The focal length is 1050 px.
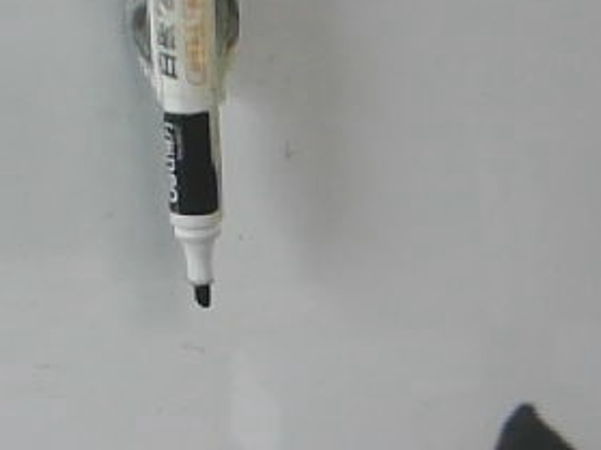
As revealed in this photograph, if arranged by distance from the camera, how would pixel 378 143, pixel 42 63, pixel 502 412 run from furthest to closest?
pixel 502 412 → pixel 378 143 → pixel 42 63

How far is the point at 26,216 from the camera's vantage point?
0.30 metres

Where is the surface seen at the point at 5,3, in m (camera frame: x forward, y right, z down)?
(0.281, -0.079, -0.059)

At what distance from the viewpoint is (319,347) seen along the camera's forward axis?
1.111 ft

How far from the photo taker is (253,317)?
0.33 meters

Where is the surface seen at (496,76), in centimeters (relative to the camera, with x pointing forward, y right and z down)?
(31.0, 5.5, -4.2)

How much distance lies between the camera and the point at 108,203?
307 millimetres

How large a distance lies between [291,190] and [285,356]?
0.06 m

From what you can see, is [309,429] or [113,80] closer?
[113,80]

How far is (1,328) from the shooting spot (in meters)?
0.32

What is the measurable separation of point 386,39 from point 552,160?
6.4 centimetres

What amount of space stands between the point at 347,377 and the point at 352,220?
5.6 centimetres

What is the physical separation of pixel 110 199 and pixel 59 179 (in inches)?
0.63

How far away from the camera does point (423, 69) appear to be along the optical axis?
30.6 cm

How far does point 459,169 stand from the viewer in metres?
0.32

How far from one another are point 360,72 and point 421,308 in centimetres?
8.1

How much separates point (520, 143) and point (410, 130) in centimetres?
3.3

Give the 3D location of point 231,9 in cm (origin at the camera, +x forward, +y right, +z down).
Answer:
(28.3, -1.8, -5.7)

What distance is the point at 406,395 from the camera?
1.152ft

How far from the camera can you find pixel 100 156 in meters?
0.30

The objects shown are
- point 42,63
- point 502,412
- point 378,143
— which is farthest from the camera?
point 502,412

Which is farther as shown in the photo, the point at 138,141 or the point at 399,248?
the point at 399,248
